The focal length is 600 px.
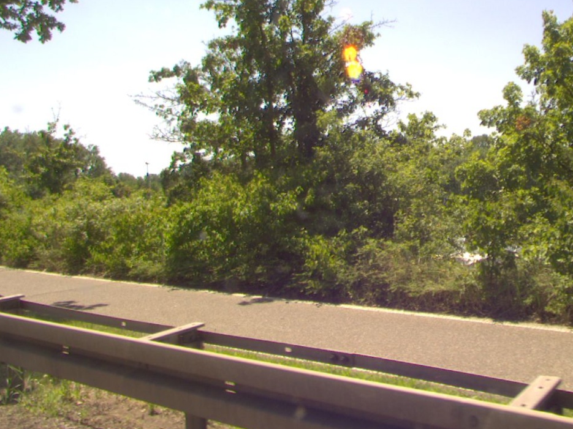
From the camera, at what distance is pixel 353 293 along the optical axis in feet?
23.8

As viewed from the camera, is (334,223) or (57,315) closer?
(57,315)

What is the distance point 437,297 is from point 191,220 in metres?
4.26

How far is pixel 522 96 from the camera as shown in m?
7.85

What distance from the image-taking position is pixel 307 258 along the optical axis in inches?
309

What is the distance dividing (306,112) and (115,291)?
4230 millimetres

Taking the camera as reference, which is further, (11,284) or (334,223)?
(11,284)

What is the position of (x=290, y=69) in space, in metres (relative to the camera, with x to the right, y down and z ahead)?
(0.10, -2.39, 10.37)

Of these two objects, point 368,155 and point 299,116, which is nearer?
point 368,155

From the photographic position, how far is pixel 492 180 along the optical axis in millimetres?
8219

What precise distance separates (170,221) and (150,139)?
1.80m

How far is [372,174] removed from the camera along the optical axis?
829 cm

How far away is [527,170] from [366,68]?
3.71 meters

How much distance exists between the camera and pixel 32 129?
2432 centimetres

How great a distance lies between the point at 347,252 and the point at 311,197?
96 centimetres

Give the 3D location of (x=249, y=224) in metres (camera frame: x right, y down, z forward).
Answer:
(-0.50, 0.14, 8.70)

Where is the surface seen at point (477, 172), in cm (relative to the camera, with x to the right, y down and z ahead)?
(274, -58, 834)

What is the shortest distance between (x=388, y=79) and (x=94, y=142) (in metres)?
16.7

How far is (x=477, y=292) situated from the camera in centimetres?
611

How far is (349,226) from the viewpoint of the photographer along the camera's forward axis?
8.13m

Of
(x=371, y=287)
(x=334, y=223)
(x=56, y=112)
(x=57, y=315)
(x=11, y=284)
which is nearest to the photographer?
(x=371, y=287)

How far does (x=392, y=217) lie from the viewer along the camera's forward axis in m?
9.05

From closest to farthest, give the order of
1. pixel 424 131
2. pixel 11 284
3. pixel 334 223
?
pixel 334 223 → pixel 424 131 → pixel 11 284
